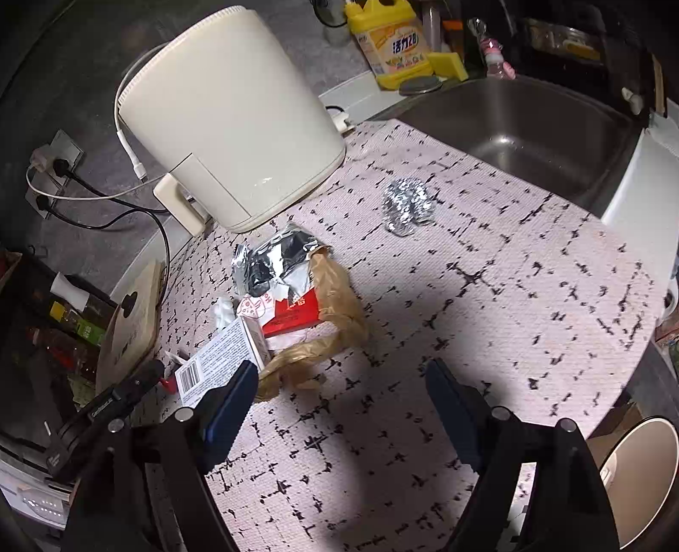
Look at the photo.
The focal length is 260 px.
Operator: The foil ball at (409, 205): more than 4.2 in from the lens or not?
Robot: Yes
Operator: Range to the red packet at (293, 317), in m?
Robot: 0.201 m
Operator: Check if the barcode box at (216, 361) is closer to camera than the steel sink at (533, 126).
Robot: Yes
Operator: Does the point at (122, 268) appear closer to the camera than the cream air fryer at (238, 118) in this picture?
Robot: No
